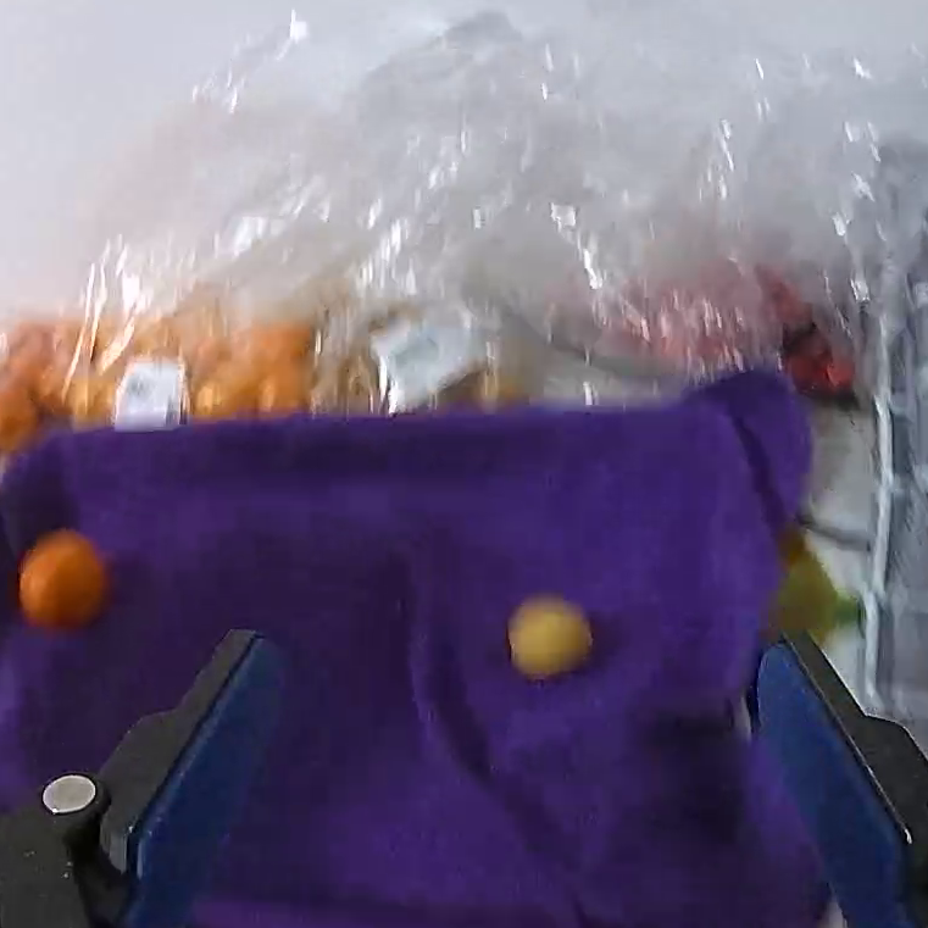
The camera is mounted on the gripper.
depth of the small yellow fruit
around 229 mm

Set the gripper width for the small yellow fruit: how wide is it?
around 27 mm

